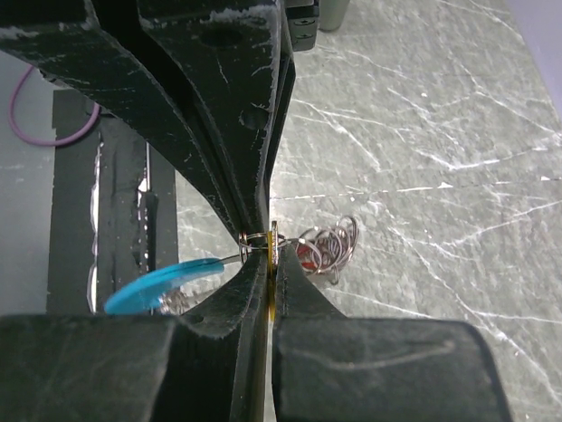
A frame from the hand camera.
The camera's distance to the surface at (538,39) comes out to 0.703 m.
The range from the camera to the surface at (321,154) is 0.555 m.
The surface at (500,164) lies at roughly 0.601 m from the camera.
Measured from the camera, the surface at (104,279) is 0.443 m away.
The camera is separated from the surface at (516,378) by 0.478 m.
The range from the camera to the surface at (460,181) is 0.576 m.
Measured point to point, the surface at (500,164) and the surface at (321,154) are 0.319 m apart.
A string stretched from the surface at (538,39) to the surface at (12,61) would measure 0.947 m.
